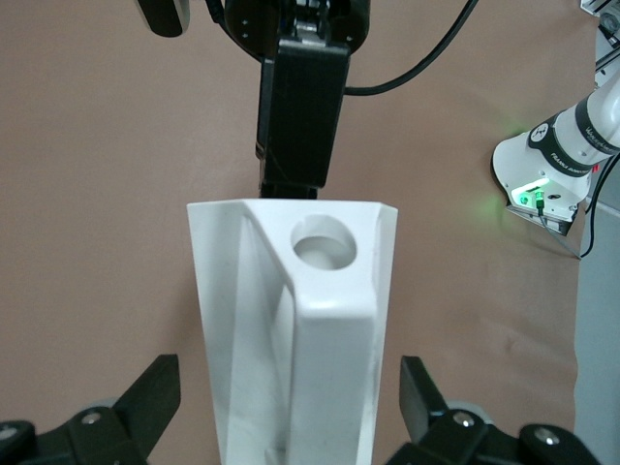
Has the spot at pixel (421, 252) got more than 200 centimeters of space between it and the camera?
no
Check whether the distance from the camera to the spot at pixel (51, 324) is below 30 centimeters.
no
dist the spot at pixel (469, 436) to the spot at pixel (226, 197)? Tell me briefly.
It's about 56.2 centimeters.
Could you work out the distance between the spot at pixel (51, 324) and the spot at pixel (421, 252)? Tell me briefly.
Somewhere around 59.2 centimeters.
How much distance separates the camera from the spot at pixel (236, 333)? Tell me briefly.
Roughly 14.4 centimeters from the viewpoint.
